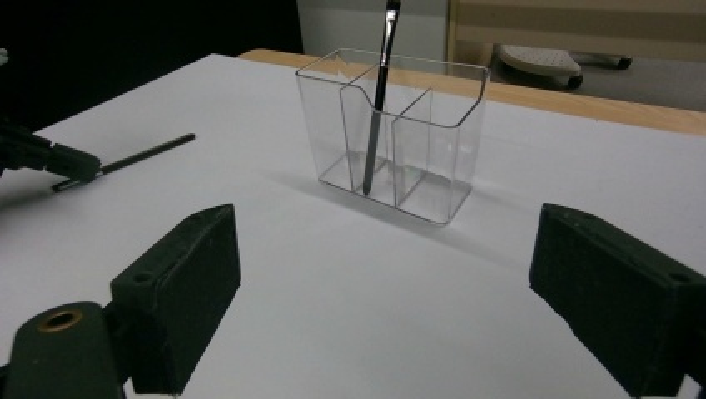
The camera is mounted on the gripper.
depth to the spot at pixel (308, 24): 170 cm
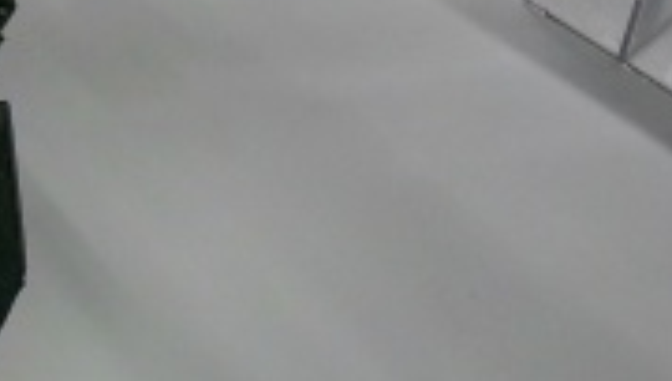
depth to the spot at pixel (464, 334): 22 cm
